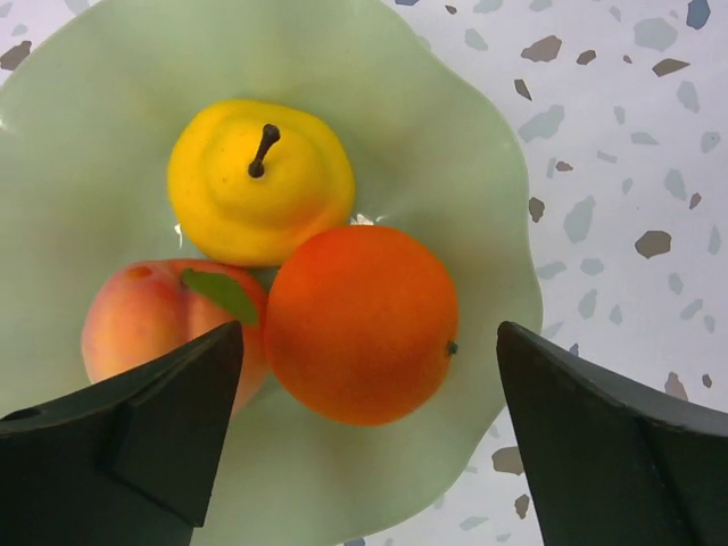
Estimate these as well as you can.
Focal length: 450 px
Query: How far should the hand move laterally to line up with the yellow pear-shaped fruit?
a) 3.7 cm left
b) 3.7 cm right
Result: a) 3.7 cm left
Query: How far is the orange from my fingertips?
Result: 0.5 cm.
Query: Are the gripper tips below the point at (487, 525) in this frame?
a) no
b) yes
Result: a) no
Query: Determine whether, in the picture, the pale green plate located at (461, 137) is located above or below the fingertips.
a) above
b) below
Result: a) above
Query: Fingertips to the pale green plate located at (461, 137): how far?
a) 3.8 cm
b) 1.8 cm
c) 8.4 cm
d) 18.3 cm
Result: c) 8.4 cm
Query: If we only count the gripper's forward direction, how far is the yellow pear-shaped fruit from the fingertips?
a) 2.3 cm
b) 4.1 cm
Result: b) 4.1 cm
